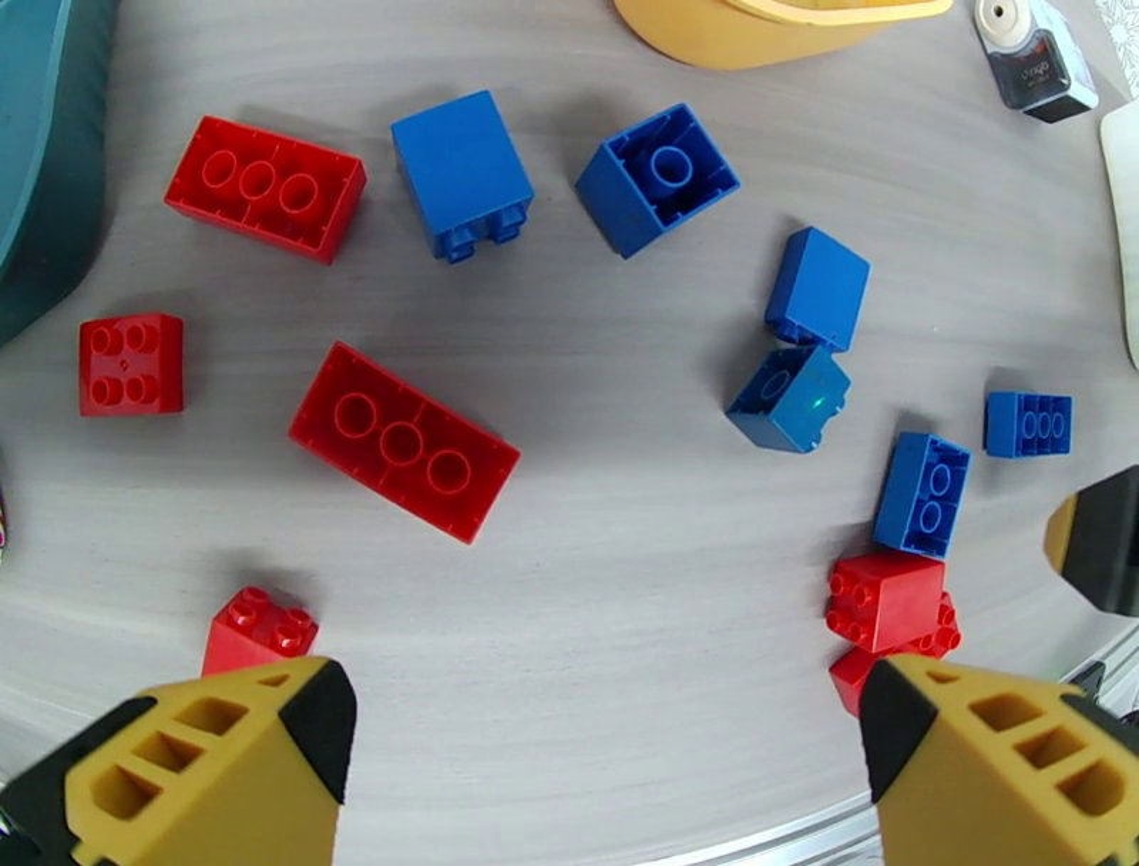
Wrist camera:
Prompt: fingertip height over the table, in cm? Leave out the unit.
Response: 10.9

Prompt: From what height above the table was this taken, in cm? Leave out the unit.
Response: 19.4

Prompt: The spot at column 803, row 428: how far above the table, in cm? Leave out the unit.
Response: 3.1

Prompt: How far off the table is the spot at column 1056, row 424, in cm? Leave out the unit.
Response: 1.9

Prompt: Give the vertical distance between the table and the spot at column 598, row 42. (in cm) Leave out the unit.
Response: 0.0

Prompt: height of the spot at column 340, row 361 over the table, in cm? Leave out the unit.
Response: 1.7

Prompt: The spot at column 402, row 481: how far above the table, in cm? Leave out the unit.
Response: 2.0

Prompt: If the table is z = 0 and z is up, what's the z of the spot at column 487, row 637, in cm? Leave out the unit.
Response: 0.0

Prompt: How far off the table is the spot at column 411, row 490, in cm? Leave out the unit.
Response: 2.0

